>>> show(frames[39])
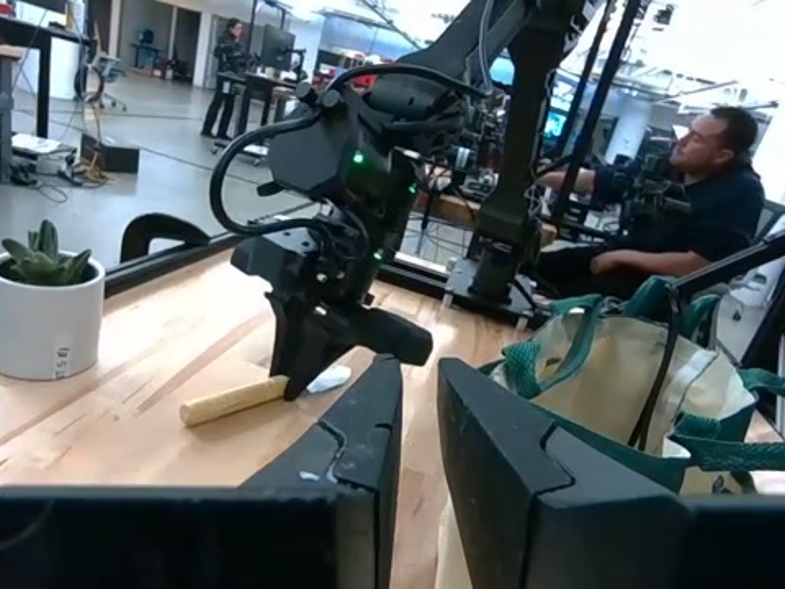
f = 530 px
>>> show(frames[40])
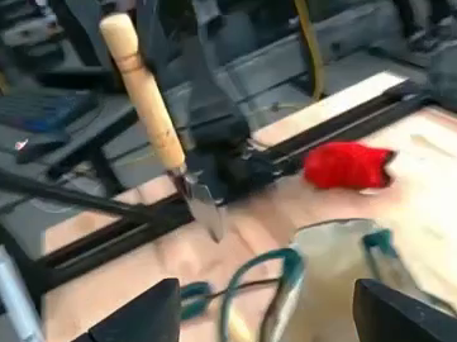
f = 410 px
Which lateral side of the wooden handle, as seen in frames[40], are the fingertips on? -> right
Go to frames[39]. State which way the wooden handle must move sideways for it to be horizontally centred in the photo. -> right
